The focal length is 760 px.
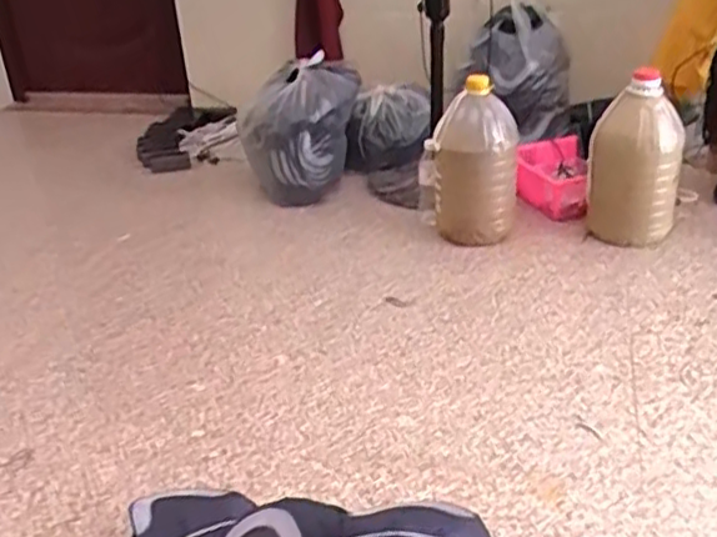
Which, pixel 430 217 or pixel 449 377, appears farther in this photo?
pixel 430 217

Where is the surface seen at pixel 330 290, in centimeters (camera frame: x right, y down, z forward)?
(-5.8, 4.5, 159.1)

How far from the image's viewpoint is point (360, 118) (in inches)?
79.54

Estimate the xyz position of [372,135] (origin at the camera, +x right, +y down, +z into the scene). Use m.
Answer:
(0.039, -0.358, 2.057)

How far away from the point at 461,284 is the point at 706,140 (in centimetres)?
83.0

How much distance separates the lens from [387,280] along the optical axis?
1.647 meters

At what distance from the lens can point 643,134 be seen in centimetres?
161.7

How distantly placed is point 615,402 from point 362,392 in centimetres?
43.1

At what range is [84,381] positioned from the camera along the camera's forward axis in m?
1.385

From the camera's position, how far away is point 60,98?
2541 millimetres

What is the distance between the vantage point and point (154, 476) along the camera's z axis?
46.16 inches

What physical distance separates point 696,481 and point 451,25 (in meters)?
1.280

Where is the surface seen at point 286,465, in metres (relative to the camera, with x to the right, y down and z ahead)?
(-0.114, 0.312, 1.214)

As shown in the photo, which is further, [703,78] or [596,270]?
[703,78]

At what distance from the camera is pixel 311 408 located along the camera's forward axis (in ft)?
4.335

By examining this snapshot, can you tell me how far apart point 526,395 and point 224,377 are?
53.4cm

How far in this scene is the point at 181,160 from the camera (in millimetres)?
2048

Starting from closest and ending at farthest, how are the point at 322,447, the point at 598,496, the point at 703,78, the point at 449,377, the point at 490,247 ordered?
the point at 598,496 < the point at 322,447 < the point at 449,377 < the point at 490,247 < the point at 703,78

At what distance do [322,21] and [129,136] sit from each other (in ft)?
2.372

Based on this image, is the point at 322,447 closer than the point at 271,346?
Yes

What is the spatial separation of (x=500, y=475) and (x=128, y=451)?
0.598 meters

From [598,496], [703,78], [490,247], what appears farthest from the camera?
[703,78]

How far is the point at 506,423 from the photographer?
1.263 m
